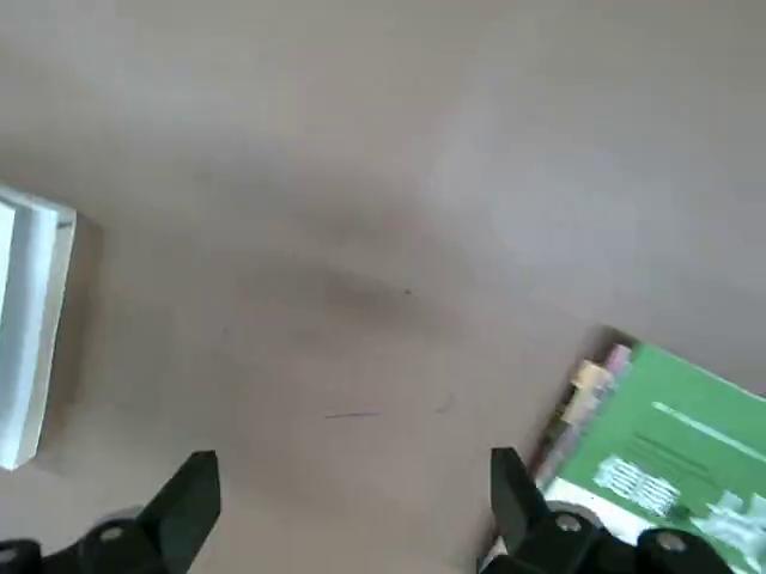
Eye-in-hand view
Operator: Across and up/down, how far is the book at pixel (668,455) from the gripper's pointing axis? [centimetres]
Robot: Move the gripper 20.4 cm to the right and 7.8 cm down.
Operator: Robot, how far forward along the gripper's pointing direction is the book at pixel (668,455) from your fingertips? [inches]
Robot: Estimated 6.1 in.
